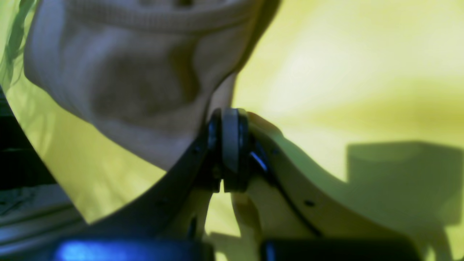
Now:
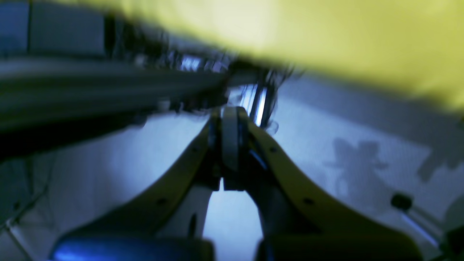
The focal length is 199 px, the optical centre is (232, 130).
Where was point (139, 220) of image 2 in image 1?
on the gripper
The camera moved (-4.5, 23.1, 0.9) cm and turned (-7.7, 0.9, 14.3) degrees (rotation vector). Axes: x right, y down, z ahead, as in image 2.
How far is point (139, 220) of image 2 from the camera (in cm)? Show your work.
In image 1: it moves with the camera, so can't triangulate
Depth by eye ≈ 4.9 cm
